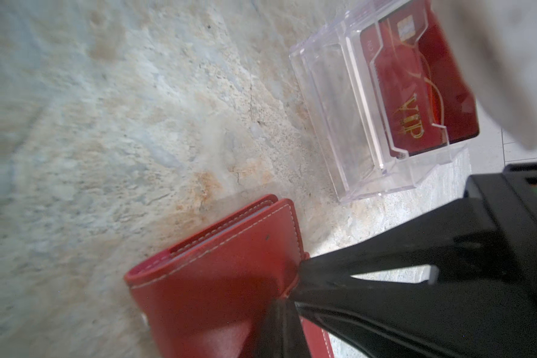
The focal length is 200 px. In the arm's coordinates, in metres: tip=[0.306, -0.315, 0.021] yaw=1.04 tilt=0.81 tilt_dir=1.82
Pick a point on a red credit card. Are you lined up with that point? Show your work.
Red credit card: pixel (404, 94)
Spot straight below the gripper: (262, 297)
Gap right in the image ≈ 0.089 m
Gap up in the image ≈ 0.114 m
Image right, in the arm's axes = (cos(yaw), sin(yaw)) = (cos(1.04), sin(1.04)) = (0.506, 0.862)
Image up, in the arm's axes = (-sin(yaw), cos(yaw)) = (-0.862, 0.506)
Move = gap right · image right + gap up · image up = 0.089 · (0.506, 0.862) + 0.114 · (-0.862, 0.506) = (-0.053, 0.134) m
Goal = tip + move = (0.306, -0.315) + (-0.053, 0.134) = (0.253, -0.181) m
Distance to move = √((-0.053)² + 0.134²) = 0.144 m
Lined up (within 0.02 m)? 0.144 ≥ 0.02, so no
